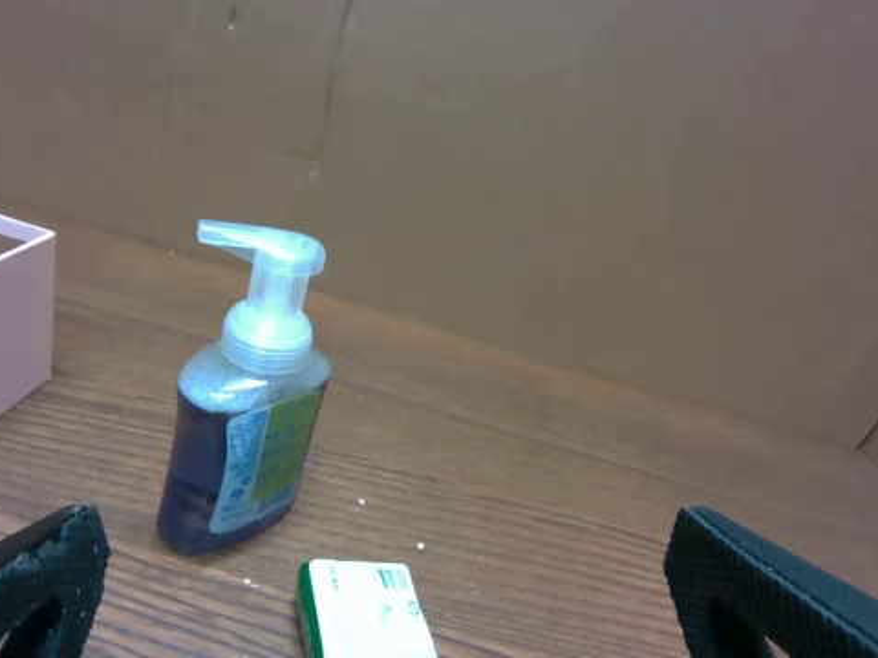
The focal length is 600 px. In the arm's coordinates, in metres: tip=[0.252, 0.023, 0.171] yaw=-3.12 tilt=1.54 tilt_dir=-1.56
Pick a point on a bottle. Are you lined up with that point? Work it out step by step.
Bottle: at (255, 377)
Going straight down, the gripper lands: below the image
Offset right in the image ≈ -0.036 m
Offset up in the image ≈ 0.163 m
Image right, in the arm's axes = (cos(yaw), sin(yaw)) = (cos(-3.12), sin(-3.12)) = (-1.000, -0.022)
Image up, in the arm's axes = (-sin(yaw), cos(yaw)) = (0.022, -1.000)
Move = offset right · image right + offset up · image up = -0.036 · (-1.000, -0.022) + 0.163 · (0.022, -1.000) = (0.040, -0.162) m
Target = tip + move = (0.252, 0.023) + (0.040, -0.162) = (0.292, -0.139) m
Length of the move = √(0.040² + (-0.162)²) = 0.167 m
Lined up (within 0.02 m)? 0.167 ≥ 0.02, so no
